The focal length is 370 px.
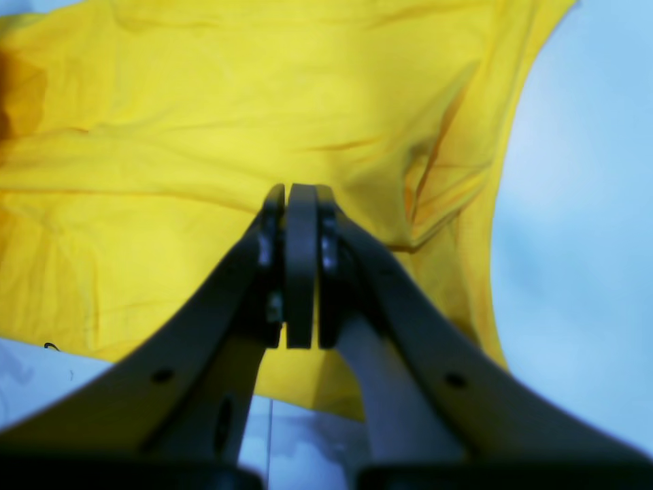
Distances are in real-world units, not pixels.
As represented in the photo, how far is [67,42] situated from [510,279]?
30.3 centimetres

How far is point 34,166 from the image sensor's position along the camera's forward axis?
0.762 ft

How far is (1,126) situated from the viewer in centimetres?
24.6

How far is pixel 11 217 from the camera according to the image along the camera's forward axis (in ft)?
0.785

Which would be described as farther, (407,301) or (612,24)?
(612,24)

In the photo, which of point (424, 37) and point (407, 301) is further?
point (424, 37)

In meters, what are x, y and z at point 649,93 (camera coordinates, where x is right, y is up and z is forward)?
(0.141, 0.066, 0.169)

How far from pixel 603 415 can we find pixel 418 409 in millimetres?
181

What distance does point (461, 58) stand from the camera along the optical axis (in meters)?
0.186

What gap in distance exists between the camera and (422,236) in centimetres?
18.4

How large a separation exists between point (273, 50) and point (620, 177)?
0.602 feet

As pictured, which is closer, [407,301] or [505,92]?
[407,301]

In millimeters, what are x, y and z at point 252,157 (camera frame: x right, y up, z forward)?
(-42, 49, 208)

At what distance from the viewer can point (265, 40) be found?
0.209 m

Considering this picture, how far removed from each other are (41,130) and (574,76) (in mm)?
313

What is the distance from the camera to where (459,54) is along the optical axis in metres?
0.187

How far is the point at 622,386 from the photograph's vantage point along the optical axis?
7.16 inches

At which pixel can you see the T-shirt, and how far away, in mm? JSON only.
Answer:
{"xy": [177, 136], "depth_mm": 216}
